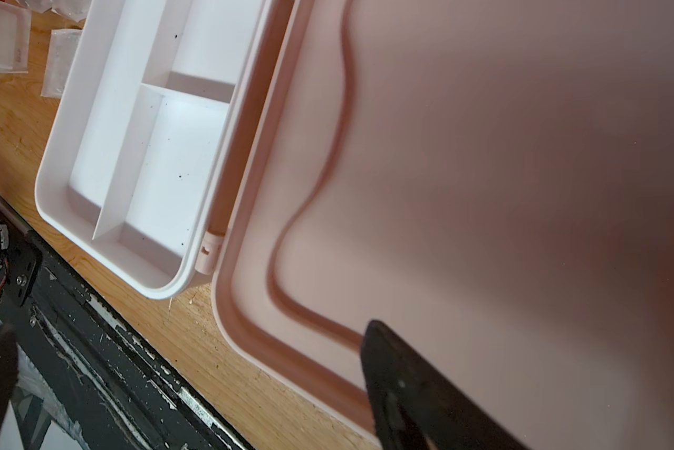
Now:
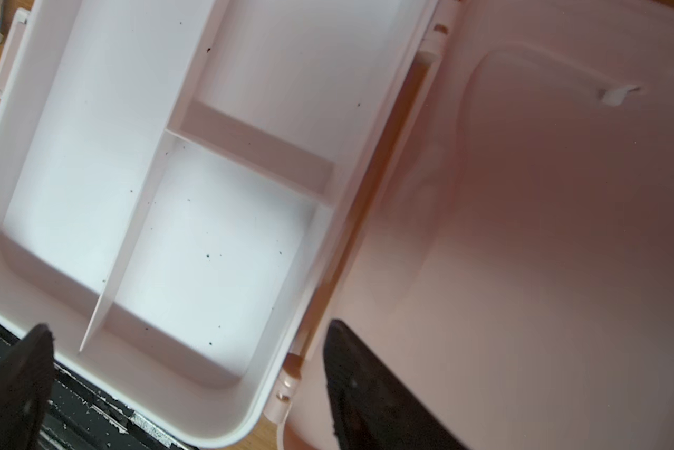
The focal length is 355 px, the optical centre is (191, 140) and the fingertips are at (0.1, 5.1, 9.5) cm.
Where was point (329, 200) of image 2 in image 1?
[231, 105]
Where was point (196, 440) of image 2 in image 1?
[152, 291]
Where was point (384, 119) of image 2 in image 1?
[257, 40]
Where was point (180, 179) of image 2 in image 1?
[164, 126]
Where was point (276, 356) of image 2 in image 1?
[200, 222]
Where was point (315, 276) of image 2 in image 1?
[222, 157]
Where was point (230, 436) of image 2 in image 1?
[172, 285]
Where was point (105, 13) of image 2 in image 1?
[123, 38]
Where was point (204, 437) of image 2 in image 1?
[156, 288]
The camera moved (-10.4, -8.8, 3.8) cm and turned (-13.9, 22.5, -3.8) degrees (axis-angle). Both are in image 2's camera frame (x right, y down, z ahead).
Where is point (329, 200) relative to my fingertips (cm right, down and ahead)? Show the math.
Same point in image 1: (231, 105)
Lens distortion: small
With the camera's turn undone = (231, 105) rotated by (13.9, -22.5, 3.8) degrees = (92, 8)
Parallax in x = 92 - 329 = -237 px
Pixels from centre = 92 - 191 = -99 px
Depth = (focal length * move right - pixels from centre * move ahead) / parallax = (355 * (-10.4) - (-99) * 3.8) / (-237) = (-3692 - (-376.2)) / (-237) = -3315.8 / (-237) = 14.0 cm
Right of the camera ≈ 5.5 cm
Down from the camera ≈ 2.2 cm
Offset = (right, down, depth) - fingertips = (5.5, 2.2, 14.0) - (0.1, 5.1, 9.5) = (5.4, -2.9, 4.5) cm
Would closing now pinch that exact spot? no
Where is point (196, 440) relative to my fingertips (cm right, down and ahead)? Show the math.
Same point in image 1: (152, 291)
Lens distortion: small
With the camera's turn undone = (152, 291) rotated by (13.9, -22.5, 3.8) degrees = (-4, 201)
Parallax in y = 201 - 440 = -239 px
Pixels from centre = 201 - 140 = 61 px
Depth = (focal length * move down - pixels from centre * move ahead) / parallax = (355 * (-8.8) - 61 * 3.8) / (-239) = (-3124 - 231.8) / (-239) = -3355.8 / (-239) = 14.0 cm
Right of the camera ≈ 0.2 cm
Down from the camera ≈ 11.0 cm
Offset = (right, down, depth) - fingertips = (0.2, 11.0, 14.0) - (0.1, 5.1, 9.5) = (0.1, 5.9, 4.5) cm
Would closing now pinch that exact spot? no
